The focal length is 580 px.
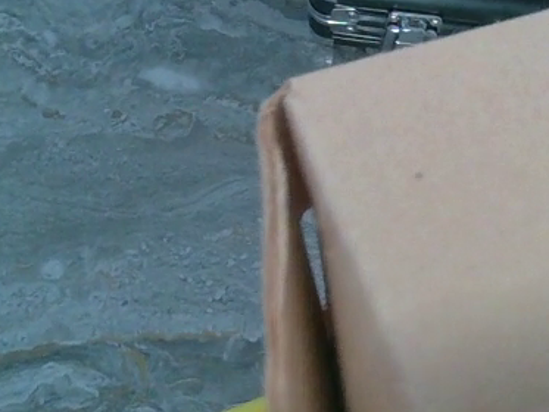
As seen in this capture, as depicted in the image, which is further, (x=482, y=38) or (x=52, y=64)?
(x=52, y=64)

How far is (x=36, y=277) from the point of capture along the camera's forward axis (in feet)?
0.984

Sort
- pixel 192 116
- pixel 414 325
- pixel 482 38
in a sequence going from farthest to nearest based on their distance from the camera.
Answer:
pixel 192 116
pixel 482 38
pixel 414 325

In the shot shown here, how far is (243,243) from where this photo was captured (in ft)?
0.975

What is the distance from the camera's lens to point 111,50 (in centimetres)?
32.7

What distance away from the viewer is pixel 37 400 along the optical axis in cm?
28.6

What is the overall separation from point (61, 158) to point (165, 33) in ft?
0.287

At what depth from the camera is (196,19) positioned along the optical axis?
12.92 inches

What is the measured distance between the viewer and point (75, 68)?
1.067 feet

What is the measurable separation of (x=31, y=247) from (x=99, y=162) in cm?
5.3

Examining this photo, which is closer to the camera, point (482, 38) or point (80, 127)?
point (482, 38)

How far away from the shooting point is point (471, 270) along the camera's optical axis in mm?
59

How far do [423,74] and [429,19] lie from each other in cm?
21.1

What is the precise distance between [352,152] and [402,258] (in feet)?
0.052

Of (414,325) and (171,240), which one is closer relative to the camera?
(414,325)

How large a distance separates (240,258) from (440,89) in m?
0.229

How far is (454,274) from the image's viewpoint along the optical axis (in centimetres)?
5.9

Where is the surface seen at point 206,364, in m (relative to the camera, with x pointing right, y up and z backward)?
(-0.032, -0.076, -0.285)

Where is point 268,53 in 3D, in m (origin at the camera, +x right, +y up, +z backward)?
(-0.003, 0.084, -0.321)

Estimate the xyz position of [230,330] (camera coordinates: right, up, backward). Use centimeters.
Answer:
(-2.1, -6.0, -28.8)

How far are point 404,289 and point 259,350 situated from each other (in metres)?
0.234

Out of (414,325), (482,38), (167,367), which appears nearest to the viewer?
(414,325)

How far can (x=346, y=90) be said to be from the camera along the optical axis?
0.251ft
